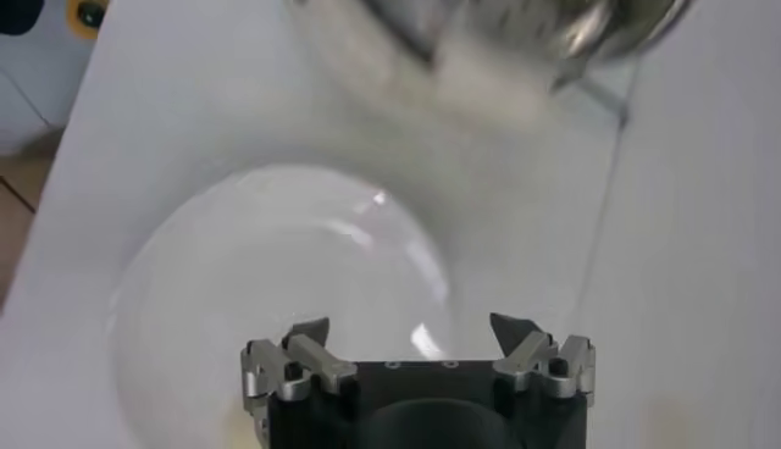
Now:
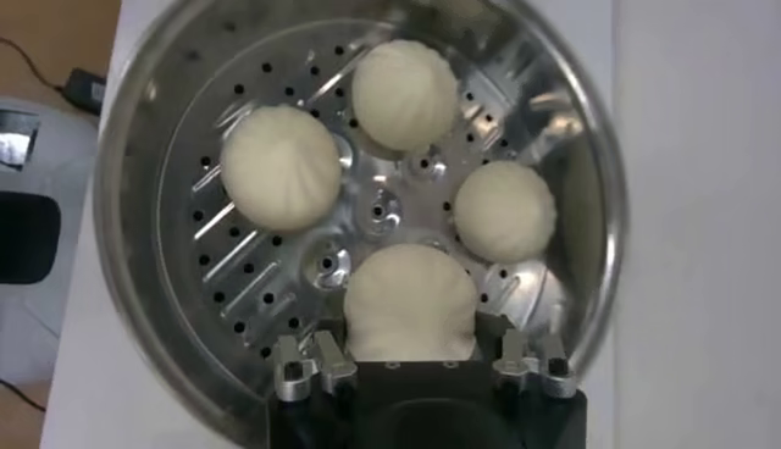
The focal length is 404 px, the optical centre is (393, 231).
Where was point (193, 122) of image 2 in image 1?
out of view
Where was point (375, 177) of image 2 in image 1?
out of view
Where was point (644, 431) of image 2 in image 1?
[618, 253]
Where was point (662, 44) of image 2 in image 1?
out of view
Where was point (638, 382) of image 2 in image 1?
[621, 215]
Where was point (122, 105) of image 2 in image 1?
out of view
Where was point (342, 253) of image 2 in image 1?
out of view
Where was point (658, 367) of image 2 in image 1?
[642, 201]
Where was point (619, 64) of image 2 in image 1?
out of view
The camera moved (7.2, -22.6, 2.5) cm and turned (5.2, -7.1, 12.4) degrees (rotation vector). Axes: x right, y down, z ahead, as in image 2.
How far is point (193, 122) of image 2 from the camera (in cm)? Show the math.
Match in image 1: out of view, so can't triangulate
Depth: about 25.8 cm
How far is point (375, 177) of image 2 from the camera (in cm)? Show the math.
Match in image 1: out of view, so can't triangulate
Depth: about 28.8 cm
